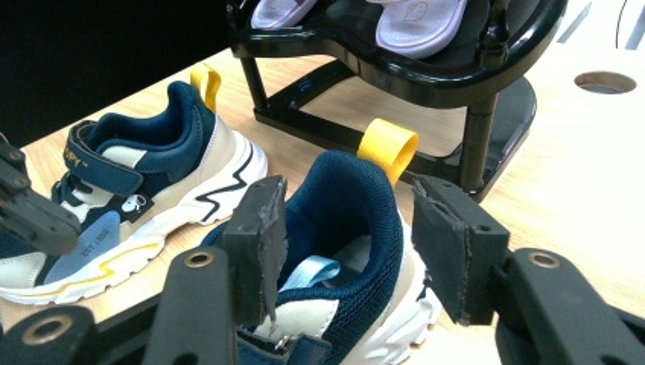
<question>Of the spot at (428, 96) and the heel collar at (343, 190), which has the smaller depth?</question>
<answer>I'd say the heel collar at (343, 190).</answer>
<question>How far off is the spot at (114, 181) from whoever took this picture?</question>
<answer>Maybe 22.4 cm.</answer>
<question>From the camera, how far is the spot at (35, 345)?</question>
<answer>I'd estimate 4.8 cm.</answer>
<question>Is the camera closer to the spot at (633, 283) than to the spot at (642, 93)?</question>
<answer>Yes</answer>
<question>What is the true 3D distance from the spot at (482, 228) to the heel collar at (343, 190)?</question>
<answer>It's about 8.8 cm.</answer>
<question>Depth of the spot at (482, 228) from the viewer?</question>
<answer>Somewhere near 6.9 cm.</answer>
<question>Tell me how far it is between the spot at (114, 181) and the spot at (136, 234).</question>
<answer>4.6 cm or so.</answer>
